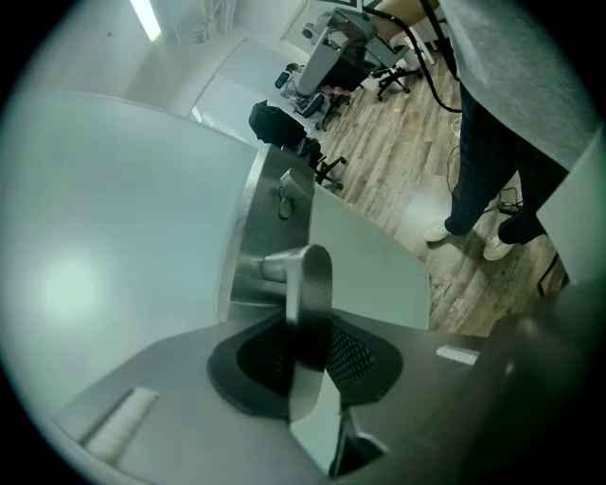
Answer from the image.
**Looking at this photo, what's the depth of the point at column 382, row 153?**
1.055 metres

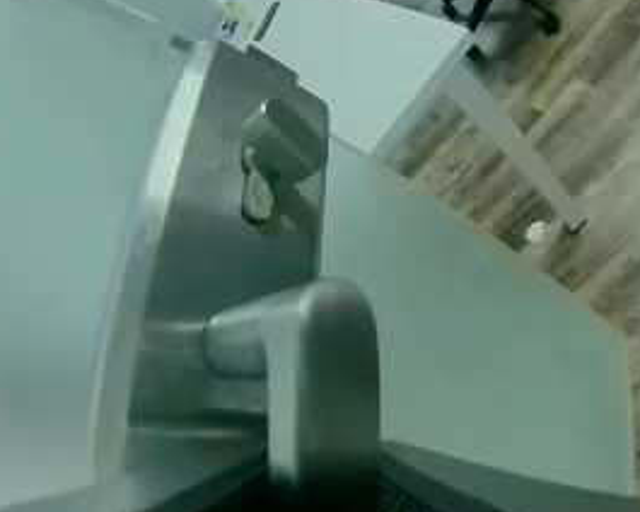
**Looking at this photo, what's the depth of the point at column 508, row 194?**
0.965 metres

